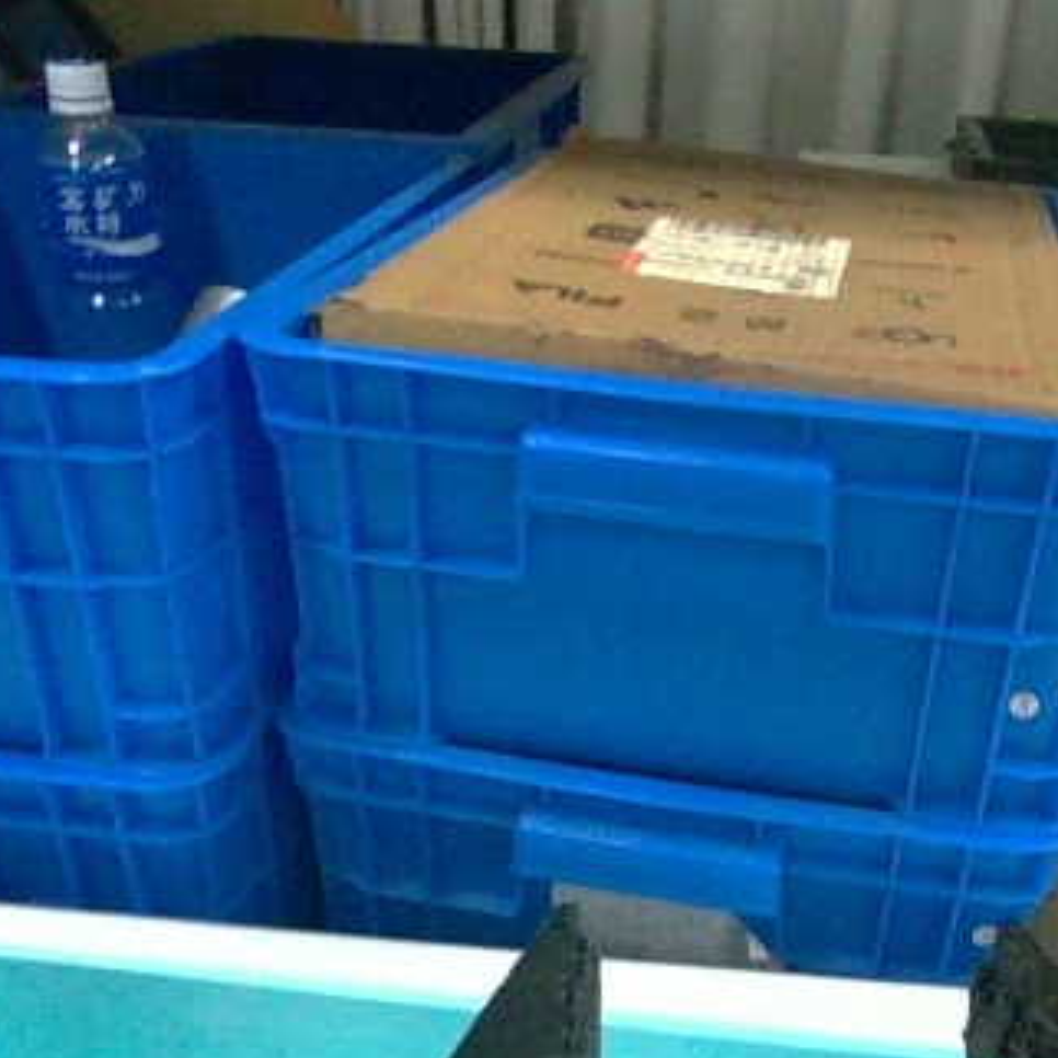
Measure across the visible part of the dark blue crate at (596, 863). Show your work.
Real span ≈ 28.8 cm
Edge pixels: (313, 824), (1012, 921)
Apparent span = √((1012 - 313)² + (921 - 824)²) = 706 px
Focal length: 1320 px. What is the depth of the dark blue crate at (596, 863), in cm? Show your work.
Distance from the camera = focal length × real span / apparent span = 1320 × 28.8 / 706 = 53.8 cm
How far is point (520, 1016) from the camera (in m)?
0.085
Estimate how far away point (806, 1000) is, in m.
0.474
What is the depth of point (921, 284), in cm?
60.5
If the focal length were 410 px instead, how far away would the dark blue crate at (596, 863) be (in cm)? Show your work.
Distance from the camera = focal length × real span / apparent span = 410 × 28.8 / 706 = 16.7 cm
